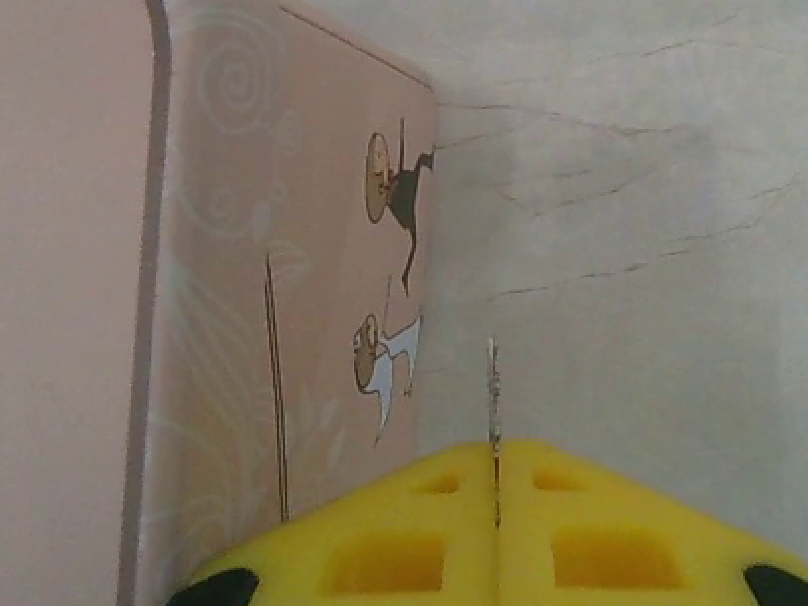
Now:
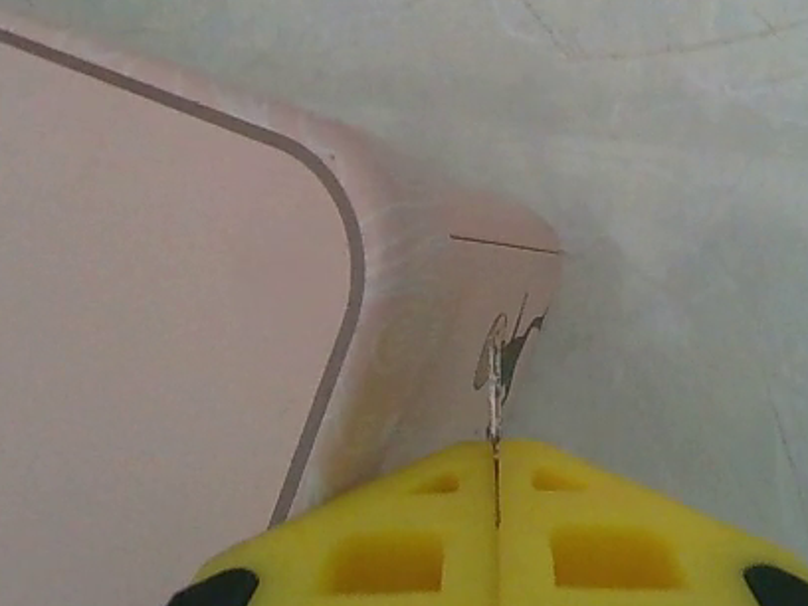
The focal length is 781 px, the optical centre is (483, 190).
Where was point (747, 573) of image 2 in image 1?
on the gripper
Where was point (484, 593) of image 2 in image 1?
on the gripper
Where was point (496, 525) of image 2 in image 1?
on the gripper
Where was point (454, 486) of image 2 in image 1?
on the gripper
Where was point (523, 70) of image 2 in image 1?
out of view
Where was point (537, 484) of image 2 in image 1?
on the gripper
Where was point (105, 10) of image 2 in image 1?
out of view
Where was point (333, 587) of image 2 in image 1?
on the gripper
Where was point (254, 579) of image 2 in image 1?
on the gripper
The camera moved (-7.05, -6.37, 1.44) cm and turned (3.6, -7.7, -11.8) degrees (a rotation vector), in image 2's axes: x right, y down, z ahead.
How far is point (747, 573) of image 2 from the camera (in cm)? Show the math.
Same point in image 1: it moves with the camera, so can't triangulate
Estimated depth ≈ 6.2 cm
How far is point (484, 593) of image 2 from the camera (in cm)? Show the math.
Same point in image 1: it moves with the camera, so can't triangulate
Estimated depth ≈ 6.1 cm
